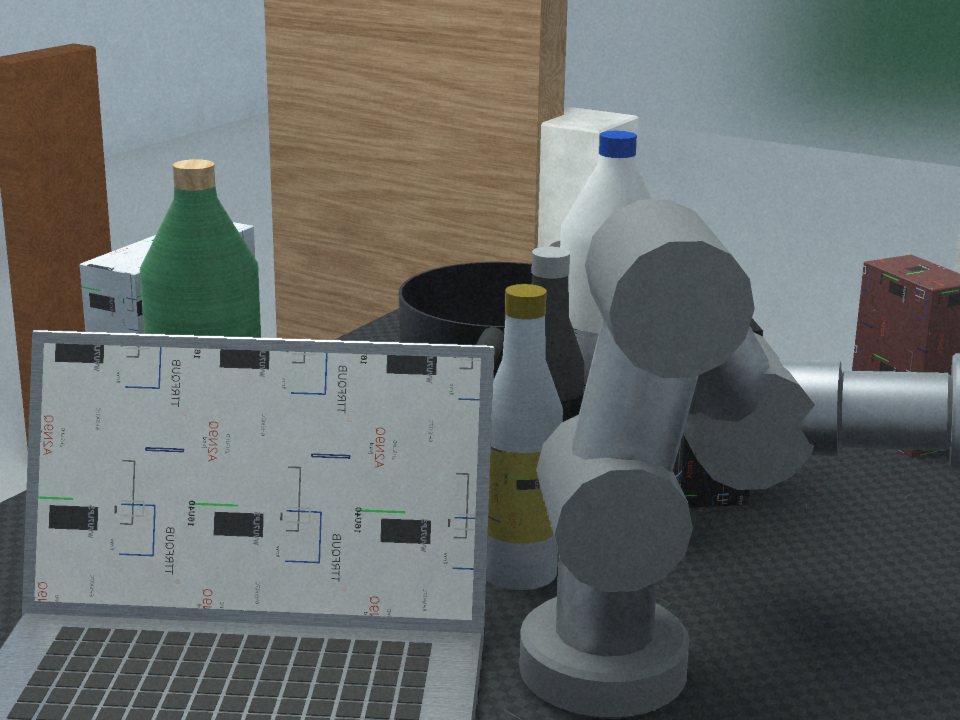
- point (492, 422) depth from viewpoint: 110 cm
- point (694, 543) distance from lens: 122 cm
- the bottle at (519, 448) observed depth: 110 cm
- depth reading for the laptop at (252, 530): 107 cm
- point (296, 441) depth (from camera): 107 cm
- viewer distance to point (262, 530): 107 cm
